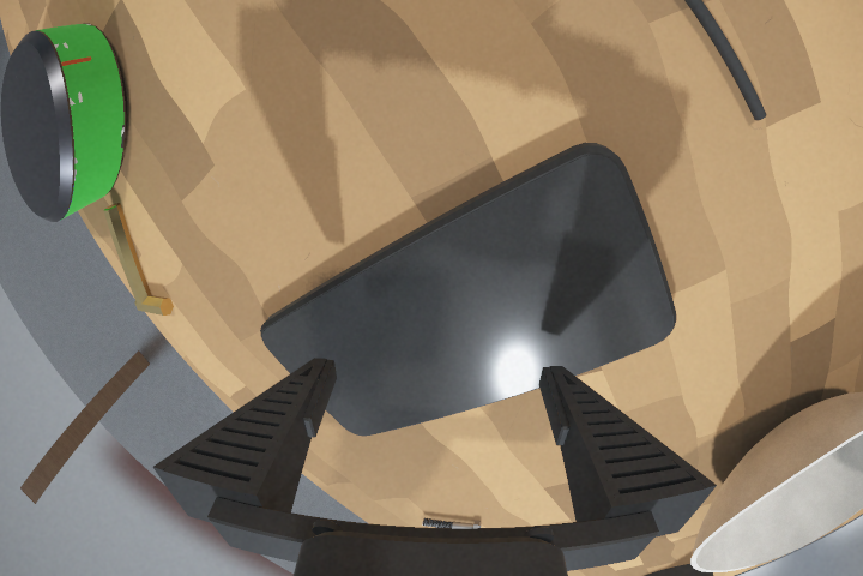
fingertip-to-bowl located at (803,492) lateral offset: Right 23.0 centimetres
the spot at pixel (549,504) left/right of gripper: Right
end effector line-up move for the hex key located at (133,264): Left 14.6 centimetres, up 1.9 centimetres
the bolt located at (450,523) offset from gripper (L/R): Right 0.6 centimetres
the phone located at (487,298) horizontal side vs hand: Right
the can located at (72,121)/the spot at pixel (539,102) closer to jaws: The spot at pixel (539,102)
